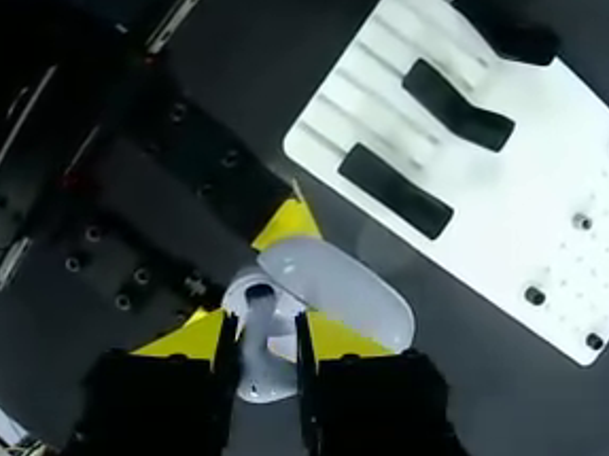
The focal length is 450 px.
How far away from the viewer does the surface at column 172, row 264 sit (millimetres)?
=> I'd say 137 millimetres.
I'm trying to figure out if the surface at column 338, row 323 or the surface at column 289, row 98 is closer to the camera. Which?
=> The surface at column 338, row 323 sits closer.
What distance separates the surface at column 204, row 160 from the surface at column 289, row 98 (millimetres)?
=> Around 151 millimetres, point to point.
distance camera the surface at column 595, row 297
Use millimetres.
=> Around 285 millimetres.
